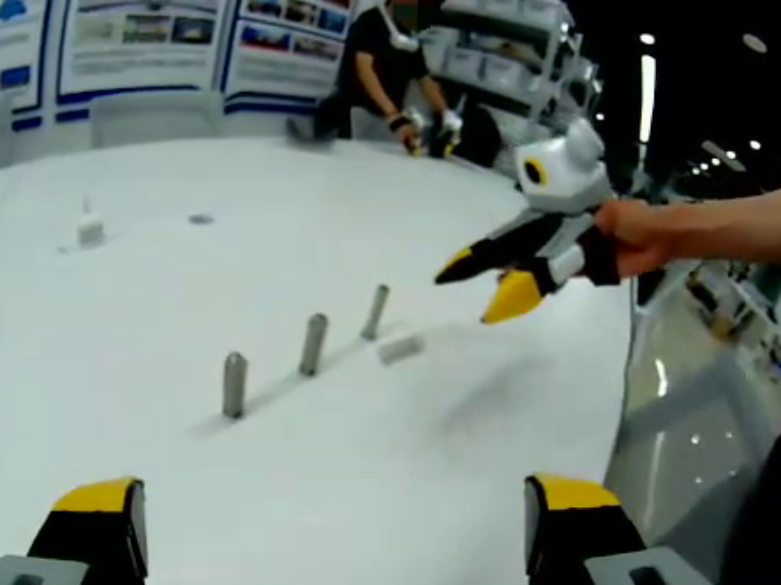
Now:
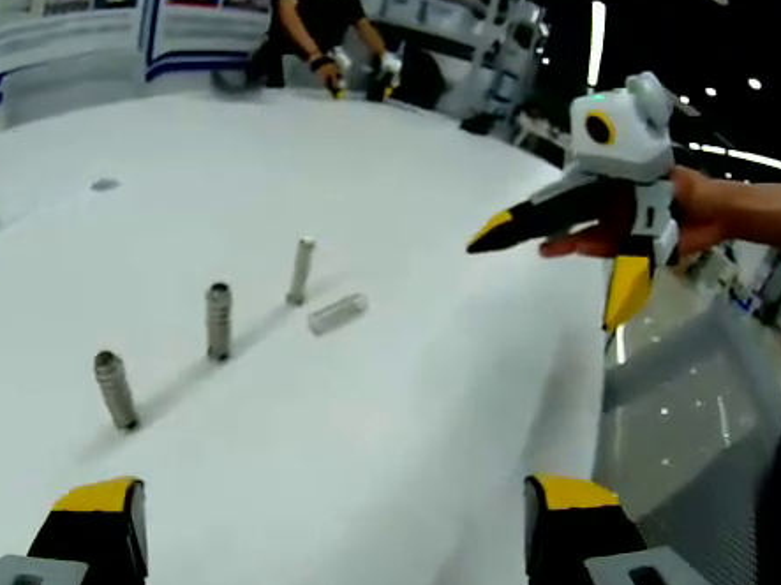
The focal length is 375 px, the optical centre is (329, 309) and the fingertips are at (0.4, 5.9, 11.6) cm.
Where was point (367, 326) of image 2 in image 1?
[428, 362]
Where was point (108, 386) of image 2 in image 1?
[230, 380]
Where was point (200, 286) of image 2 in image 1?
[297, 314]
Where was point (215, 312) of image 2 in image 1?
[312, 335]
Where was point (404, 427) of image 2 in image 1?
[454, 449]
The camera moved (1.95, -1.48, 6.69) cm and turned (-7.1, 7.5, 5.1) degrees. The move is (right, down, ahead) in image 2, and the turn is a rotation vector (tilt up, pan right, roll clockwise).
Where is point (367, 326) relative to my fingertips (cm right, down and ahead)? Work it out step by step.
Match in image 1: (428, 362)
Lens distortion: small
Corrected for the turn = (428, 362) rotated by (7.1, -7.5, -5.1) degrees = (378, 308)
Parallax in y = 308 - 326 = -18 px
Pixels from centre = 308 - 309 = -1 px
Depth = (focal length * move down - pixels from centre * move ahead) / parallax = (375 * (-1.48) - (-1) * 6.69) / (-18) = (-555 - (-6.69)) / (-18) = -548.31 / (-18) = 30.5 cm
Right of the camera = (x - centre x) * depth / focal length = (367 - 329) * 30.5 / 375 = 3.1 cm
Down from the camera = (y - centre y) * depth / focal length = (326 - 309) * 30.5 / 375 = 1.4 cm
Offset = (right, down, depth) - fingertips = (3.1, 1.4, 30.5) - (0.4, 5.9, 11.6) = (2.7, -4.5, 18.9) cm
Is that point where the fingertips would close? no
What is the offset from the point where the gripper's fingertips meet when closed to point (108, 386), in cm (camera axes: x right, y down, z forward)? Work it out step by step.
Match in image 1: (230, 380)
Lens distortion: too large to triangulate
Estimated depth: about 15.7 cm
Right of the camera: about -10.7 cm
Down from the camera: about 3.8 cm
Offset = (right, down, depth) - fingertips = (-10.7, 3.8, 15.7) - (0.4, 5.9, 11.6) = (-11.1, -2.1, 4.1) cm
Is that point where the fingertips would close? no
